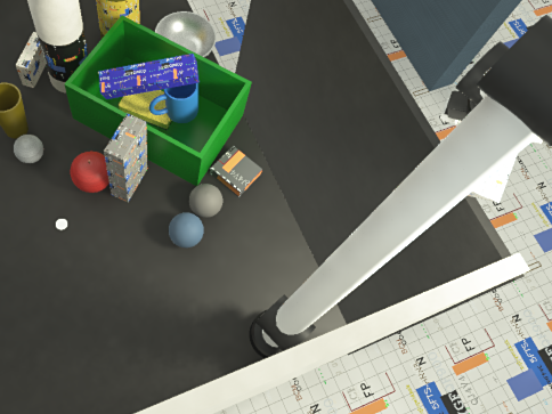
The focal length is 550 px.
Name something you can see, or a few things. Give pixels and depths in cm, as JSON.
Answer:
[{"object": "ball", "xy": [29, 148], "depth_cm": 101.4}, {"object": "mug", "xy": [176, 106], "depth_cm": 106.9}, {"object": "cup", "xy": [5, 102], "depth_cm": 103.1}]

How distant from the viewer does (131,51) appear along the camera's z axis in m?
1.172

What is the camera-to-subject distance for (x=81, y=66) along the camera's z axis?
3.382 feet

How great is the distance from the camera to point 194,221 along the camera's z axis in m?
1.014

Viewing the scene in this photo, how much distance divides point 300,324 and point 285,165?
3.379ft

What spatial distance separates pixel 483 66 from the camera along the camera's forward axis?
2.167ft

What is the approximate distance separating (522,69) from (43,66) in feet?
3.292

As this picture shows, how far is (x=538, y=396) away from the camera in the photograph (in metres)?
1.959

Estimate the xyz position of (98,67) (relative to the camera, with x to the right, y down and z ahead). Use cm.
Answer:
(-35.9, -28.4, 109.4)

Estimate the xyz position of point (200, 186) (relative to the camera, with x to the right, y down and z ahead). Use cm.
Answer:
(-14.5, -3.9, 105.1)

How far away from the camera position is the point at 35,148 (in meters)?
1.023

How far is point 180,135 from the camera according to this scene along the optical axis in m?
1.148

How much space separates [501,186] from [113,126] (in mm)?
694

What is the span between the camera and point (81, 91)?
100.9 cm
